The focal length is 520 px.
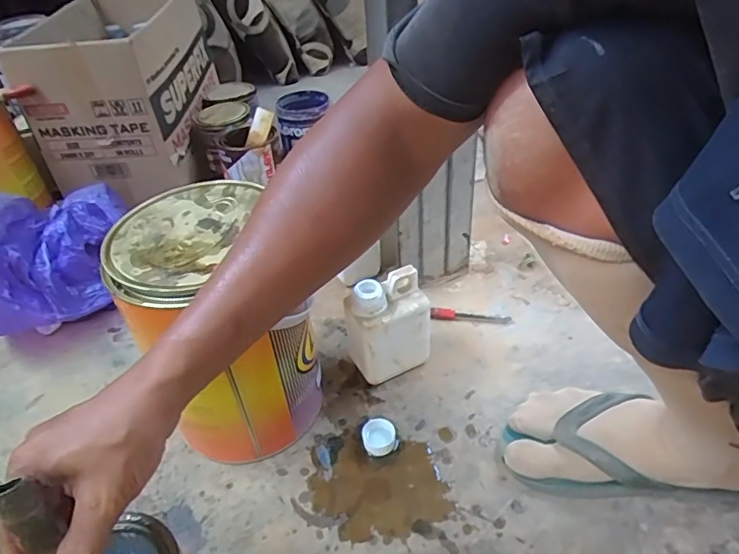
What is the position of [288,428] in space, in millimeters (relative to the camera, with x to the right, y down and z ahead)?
(-89, 166, 571)

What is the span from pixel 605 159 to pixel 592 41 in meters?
0.052

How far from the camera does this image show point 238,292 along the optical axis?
1.064ft

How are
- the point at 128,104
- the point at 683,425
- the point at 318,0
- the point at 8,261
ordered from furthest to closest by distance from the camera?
the point at 318,0 > the point at 128,104 > the point at 8,261 > the point at 683,425

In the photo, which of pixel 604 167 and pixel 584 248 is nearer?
pixel 604 167

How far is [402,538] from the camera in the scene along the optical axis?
1.607ft

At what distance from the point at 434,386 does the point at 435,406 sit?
2.8cm

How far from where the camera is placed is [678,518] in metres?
0.490

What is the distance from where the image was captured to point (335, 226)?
0.345 m

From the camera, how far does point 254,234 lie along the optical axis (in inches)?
12.90

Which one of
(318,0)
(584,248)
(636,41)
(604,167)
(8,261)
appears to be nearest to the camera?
(636,41)

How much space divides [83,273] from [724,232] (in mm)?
775

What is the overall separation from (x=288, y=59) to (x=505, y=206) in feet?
4.597

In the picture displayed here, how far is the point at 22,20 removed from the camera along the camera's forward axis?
1.100m

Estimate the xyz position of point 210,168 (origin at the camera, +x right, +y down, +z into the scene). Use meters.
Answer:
(-0.317, -0.217, 1.035)

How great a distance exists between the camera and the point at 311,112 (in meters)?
1.024

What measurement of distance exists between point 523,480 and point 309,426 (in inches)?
9.11

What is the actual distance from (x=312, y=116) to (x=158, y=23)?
1.014 ft

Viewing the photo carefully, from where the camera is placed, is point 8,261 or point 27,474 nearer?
point 27,474

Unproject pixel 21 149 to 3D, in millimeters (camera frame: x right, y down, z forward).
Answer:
(-610, -224, 897)

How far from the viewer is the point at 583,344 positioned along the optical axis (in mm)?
665

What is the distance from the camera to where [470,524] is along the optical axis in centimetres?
50.0
